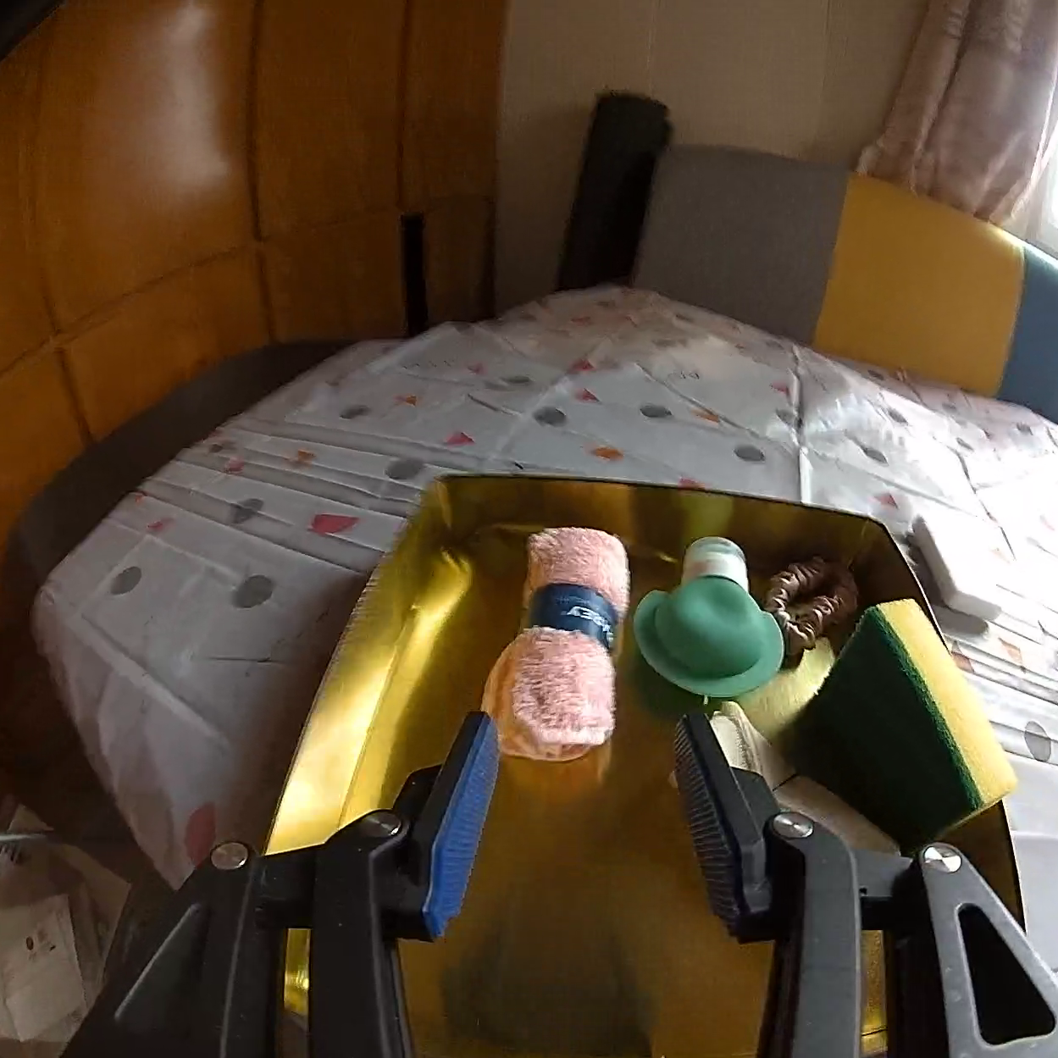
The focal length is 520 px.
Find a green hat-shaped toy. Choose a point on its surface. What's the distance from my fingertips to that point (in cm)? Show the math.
Where the fingertips would meet: pixel (583, 721), depth ≈ 13.1 cm
Green hat-shaped toy: pixel (706, 635), depth ≈ 23.4 cm
Forward = object depth − fingertip depth = 23.4 − 13.1 = 10.3 cm
Right of the fingertips ≈ 5.6 cm
Down from the fingertips ≈ -1.2 cm
Total distance = √(forward² + right² + down²) = √(10.3² + 5.6² + (-1.2)²) = 11.8 cm
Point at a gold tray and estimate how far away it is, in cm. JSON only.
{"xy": [584, 964], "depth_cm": 16.1}
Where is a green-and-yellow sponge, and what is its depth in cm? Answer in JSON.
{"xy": [894, 730], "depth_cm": 18.3}
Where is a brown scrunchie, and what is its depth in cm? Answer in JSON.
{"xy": [810, 596], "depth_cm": 29.0}
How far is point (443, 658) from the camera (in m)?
0.262
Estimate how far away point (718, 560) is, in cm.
26.3
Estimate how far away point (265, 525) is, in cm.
33.2
